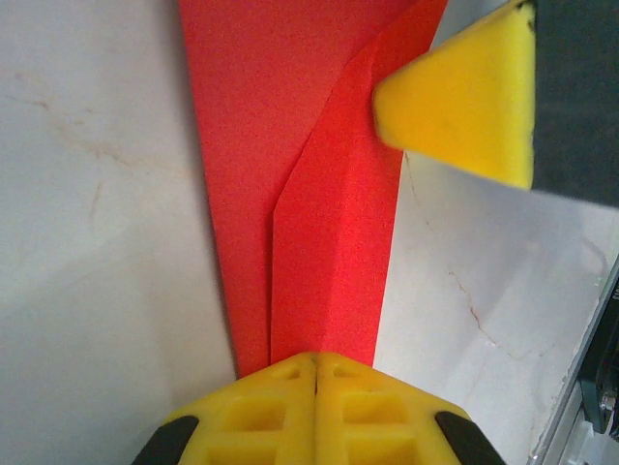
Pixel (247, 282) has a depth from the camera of 8 centimeters.
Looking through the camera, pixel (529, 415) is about 20 centimeters away.
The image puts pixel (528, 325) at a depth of 19 centimeters.
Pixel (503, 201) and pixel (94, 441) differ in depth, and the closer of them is pixel (94, 441).
